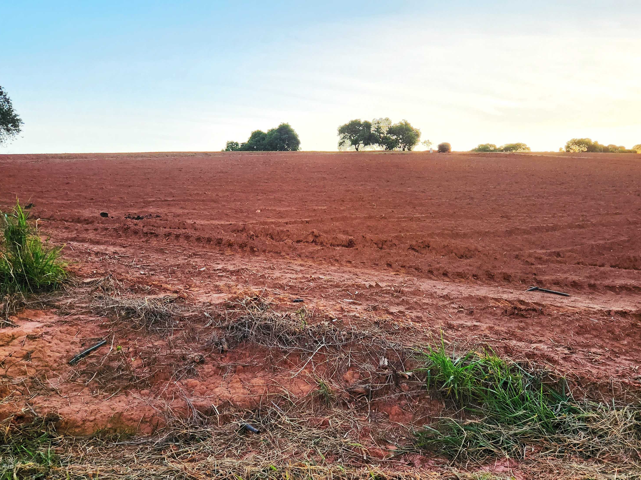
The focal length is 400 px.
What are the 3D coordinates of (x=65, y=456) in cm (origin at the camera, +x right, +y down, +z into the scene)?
(-155, 132, 246)

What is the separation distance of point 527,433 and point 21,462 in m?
3.21

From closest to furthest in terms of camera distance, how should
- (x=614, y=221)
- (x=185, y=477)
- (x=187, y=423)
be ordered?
(x=185, y=477) < (x=187, y=423) < (x=614, y=221)

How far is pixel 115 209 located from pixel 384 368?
9087mm

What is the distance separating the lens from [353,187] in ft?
47.6

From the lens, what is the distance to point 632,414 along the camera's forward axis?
285 centimetres

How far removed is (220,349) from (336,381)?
1057 mm

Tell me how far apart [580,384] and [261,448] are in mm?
2509

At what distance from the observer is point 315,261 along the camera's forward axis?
658 centimetres

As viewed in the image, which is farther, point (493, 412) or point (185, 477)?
point (493, 412)

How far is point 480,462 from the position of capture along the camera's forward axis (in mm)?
2531

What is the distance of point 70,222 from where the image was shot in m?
8.66

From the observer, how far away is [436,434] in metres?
2.76

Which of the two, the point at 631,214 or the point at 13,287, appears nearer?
the point at 13,287

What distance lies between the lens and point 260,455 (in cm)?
254

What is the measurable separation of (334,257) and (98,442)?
15.2 ft

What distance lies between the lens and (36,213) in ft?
30.4

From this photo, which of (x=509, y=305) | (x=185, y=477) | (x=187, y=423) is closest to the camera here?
(x=185, y=477)

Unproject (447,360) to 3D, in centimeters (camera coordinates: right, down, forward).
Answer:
(99, 94, 310)

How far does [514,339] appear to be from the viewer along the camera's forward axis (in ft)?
12.4

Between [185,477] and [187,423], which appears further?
[187,423]

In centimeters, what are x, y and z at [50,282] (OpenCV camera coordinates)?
(-295, 46, 443)

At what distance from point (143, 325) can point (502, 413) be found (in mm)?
3145
